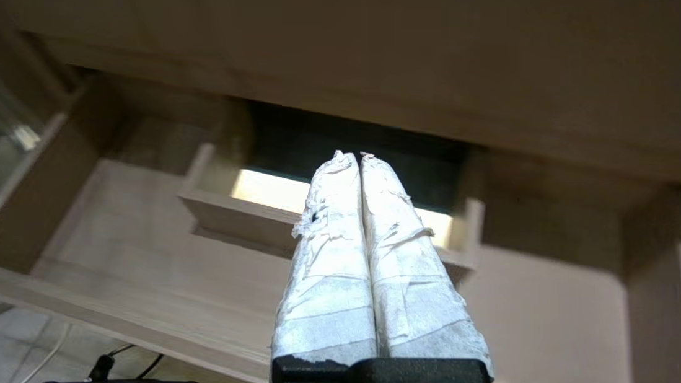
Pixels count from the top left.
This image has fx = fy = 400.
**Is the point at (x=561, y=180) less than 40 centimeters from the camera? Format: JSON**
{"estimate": false}

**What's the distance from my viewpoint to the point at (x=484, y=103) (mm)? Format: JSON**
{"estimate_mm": 451}

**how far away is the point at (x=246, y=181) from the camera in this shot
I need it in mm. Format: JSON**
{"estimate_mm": 705}

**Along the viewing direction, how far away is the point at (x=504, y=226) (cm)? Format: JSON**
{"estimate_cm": 63.8}

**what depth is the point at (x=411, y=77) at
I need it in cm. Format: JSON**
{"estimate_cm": 44.3}

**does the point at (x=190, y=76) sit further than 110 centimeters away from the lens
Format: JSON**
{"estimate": false}

